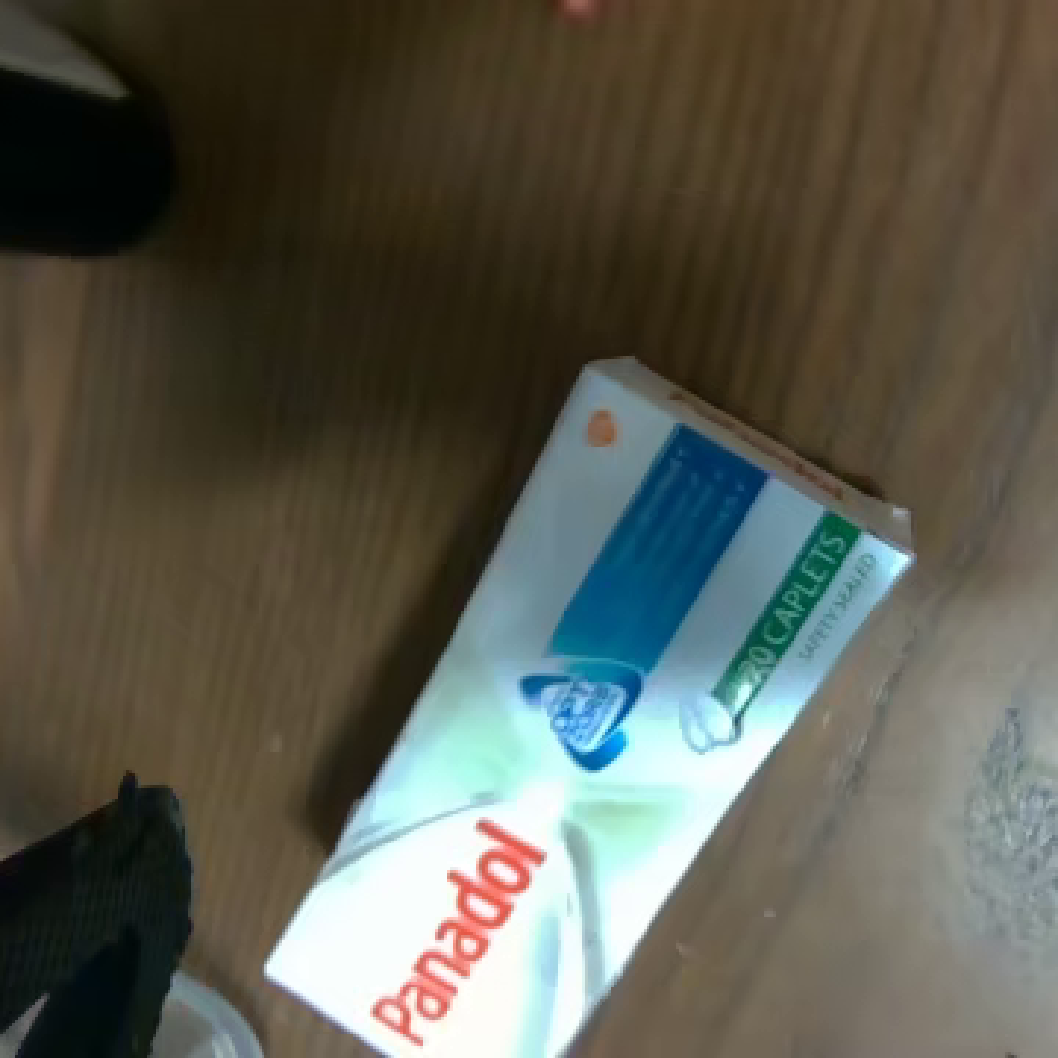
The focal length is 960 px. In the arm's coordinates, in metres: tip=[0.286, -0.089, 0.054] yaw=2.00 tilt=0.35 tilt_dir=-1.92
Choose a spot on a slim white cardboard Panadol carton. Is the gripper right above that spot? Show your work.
Slim white cardboard Panadol carton: at (697, 562)
Spot straight below the gripper: (700, 722)
Gap right in the image ≈ -0.001 m
Gap up in the image ≈ 0.024 m
Image right, in the arm's axes = (cos(yaw), sin(yaw)) = (cos(2.00), sin(2.00)) = (-0.416, 0.909)
Image up, in the arm's axes = (-sin(yaw), cos(yaw)) = (-0.909, -0.416)
Move = gap right × image right + gap up × image up = -0.001 × (-0.416, 0.909) + 0.024 × (-0.909, -0.416) = (-0.021, -0.011) m
Goal = tip + move = (0.286, -0.089) + (-0.021, -0.011) = (0.265, -0.100) m
Length of the move = √((-0.021)² + (-0.011)²) = 0.024 m
Lined up (within 0.02 m)? 0.024 ≥ 0.02, so no
